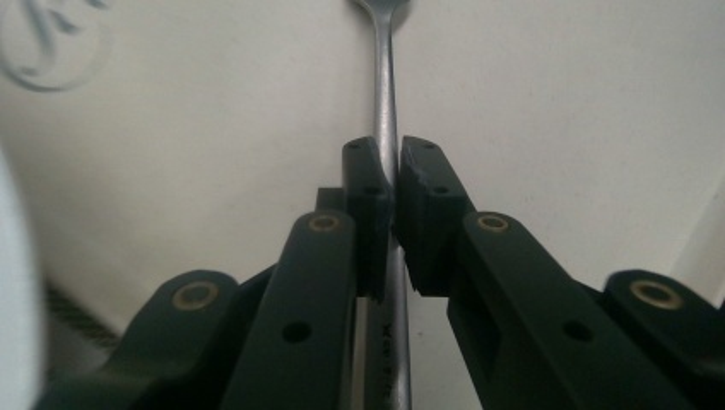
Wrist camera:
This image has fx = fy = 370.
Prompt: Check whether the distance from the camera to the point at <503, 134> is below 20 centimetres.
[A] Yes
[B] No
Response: A

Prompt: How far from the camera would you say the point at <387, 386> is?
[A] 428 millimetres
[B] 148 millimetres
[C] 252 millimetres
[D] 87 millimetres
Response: D

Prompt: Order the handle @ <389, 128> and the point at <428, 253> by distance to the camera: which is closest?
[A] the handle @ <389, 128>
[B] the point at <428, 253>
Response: B

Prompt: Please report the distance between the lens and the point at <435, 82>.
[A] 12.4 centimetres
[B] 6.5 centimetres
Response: A

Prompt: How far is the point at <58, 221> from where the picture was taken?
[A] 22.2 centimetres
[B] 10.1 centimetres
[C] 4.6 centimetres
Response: B

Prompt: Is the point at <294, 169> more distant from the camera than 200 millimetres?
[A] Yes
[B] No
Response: B

